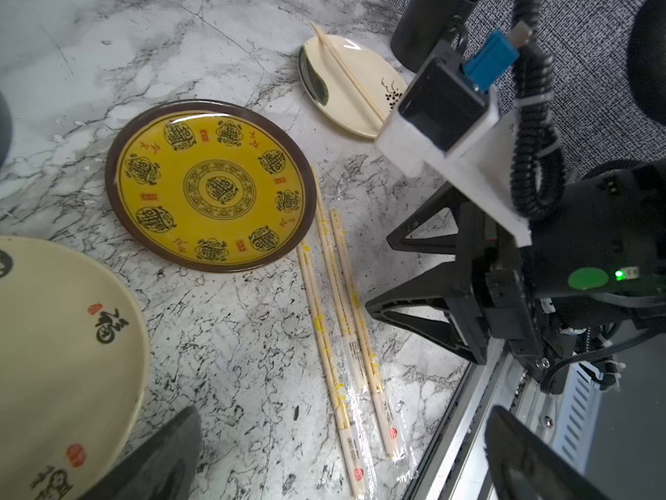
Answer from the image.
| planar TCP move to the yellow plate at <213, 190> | 9.8 centimetres to the left, 3.1 centimetres up |
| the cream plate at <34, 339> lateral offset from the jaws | 16.3 centimetres to the left |
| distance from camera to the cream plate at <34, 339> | 15.4 centimetres |
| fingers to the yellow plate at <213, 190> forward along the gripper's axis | 16.1 centimetres |
